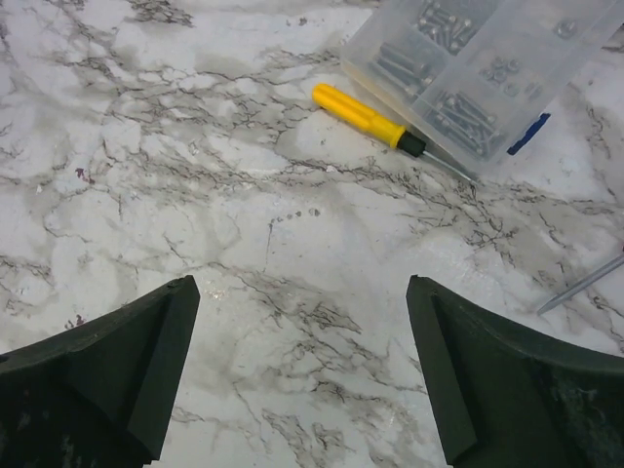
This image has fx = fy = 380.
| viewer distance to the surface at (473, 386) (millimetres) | 87 |
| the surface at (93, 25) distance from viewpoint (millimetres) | 368 |
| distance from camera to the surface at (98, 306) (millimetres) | 336 |
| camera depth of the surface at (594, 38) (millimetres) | 248 |
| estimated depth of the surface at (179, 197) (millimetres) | 332 |
